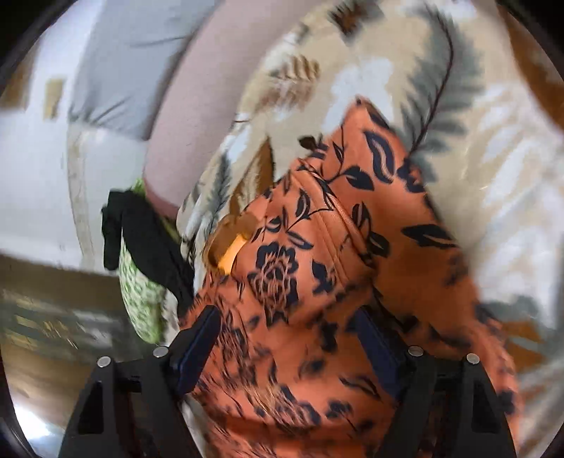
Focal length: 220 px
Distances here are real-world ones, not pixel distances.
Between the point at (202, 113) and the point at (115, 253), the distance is 53.9 centimetres.
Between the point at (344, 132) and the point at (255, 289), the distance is 16.5 centimetres.
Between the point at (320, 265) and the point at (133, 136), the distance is 62.2 centimetres.
